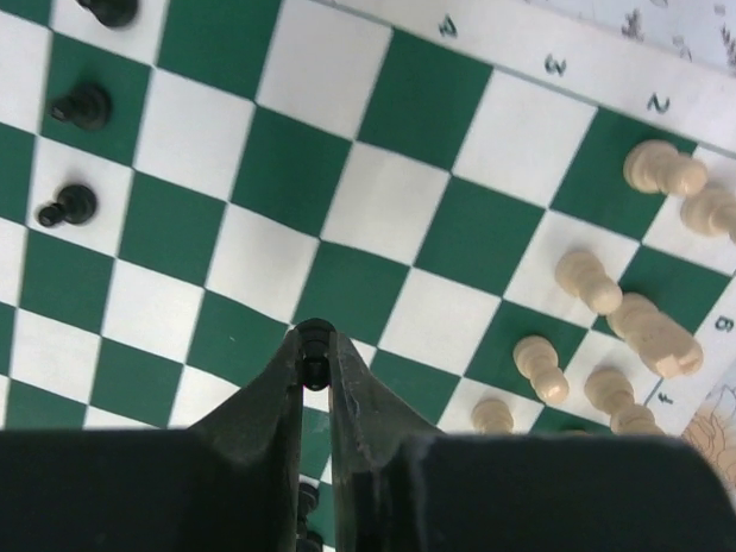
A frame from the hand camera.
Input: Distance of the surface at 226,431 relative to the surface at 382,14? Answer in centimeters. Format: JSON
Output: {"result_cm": 14.3}
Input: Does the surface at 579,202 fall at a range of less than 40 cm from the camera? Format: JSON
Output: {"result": true}
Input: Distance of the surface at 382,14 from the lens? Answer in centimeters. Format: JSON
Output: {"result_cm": 16.6}
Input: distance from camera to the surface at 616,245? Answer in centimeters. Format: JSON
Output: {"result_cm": 19.5}
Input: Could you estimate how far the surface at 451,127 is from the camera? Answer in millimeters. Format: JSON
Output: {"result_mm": 179}
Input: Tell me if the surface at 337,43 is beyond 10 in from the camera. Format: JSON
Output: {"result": false}
